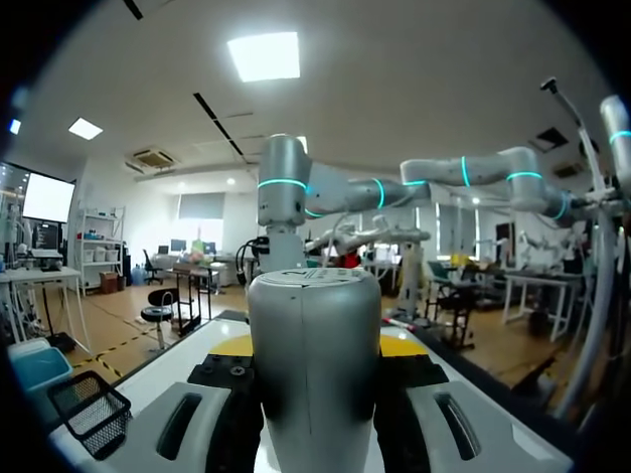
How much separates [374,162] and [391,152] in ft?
1.618

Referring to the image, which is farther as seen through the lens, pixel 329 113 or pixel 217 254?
pixel 217 254

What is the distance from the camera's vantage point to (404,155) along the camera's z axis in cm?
322.2

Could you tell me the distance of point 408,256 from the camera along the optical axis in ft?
7.188

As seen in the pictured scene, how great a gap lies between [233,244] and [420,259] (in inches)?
157.84

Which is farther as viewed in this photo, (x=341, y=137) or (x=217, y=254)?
(x=217, y=254)

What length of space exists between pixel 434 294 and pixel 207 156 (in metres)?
4.344

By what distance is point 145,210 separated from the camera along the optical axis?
4.041 metres

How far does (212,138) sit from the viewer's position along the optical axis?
2.770 meters

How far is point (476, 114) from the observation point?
65.92 inches

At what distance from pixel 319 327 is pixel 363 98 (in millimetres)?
2509

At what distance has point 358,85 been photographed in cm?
173.9

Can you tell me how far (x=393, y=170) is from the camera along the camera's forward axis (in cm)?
391.4

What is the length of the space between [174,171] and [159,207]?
4.724 feet

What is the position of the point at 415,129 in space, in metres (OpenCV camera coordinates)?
(1.331, -1.470, 2.400)

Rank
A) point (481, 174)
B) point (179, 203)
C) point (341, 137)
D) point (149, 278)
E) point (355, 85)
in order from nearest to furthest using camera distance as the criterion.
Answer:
point (481, 174) → point (355, 85) → point (341, 137) → point (149, 278) → point (179, 203)

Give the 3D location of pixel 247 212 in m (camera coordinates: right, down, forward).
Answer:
(-1.603, -0.561, 4.808)

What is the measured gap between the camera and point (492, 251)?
3647 millimetres

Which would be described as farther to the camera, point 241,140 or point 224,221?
point 224,221

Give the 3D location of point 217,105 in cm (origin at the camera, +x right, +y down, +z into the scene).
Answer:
(-116.6, -157.0, 199.0)

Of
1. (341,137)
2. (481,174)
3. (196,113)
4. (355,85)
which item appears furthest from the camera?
(341,137)

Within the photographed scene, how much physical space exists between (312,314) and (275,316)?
0.042 feet

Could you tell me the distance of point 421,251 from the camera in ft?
6.937
